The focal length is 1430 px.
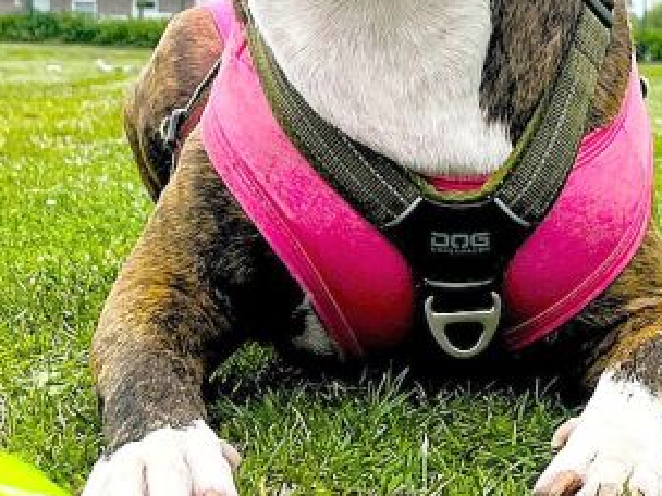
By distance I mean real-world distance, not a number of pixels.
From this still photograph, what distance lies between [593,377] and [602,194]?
304 millimetres

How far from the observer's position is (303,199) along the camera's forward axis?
2.32 metres

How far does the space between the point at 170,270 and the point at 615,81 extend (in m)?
0.85

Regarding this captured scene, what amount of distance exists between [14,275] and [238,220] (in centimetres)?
122

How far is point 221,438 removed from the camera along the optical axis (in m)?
2.20

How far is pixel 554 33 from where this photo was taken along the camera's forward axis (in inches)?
95.9

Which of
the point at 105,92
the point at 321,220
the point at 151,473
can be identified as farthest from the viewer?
the point at 105,92

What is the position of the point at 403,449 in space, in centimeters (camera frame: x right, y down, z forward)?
(11, 30, 214)

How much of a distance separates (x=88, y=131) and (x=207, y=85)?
15.4ft

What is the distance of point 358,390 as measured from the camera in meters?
2.49

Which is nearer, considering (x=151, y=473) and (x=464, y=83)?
(x=151, y=473)

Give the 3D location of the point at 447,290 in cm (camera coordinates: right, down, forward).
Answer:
(19, 7, 233)

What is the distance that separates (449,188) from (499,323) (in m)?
0.25

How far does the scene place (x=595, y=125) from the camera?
2.44 m

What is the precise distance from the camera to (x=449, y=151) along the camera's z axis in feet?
7.67

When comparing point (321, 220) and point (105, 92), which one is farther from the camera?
point (105, 92)

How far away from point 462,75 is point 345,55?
201 millimetres

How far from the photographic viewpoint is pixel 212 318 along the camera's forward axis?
239 centimetres

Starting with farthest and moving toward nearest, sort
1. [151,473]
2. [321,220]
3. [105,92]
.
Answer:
[105,92] → [321,220] → [151,473]

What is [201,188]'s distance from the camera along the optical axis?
247 cm

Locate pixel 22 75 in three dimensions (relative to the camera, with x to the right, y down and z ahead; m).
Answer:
(-3.00, -1.70, 13.99)

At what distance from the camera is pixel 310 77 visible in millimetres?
2395
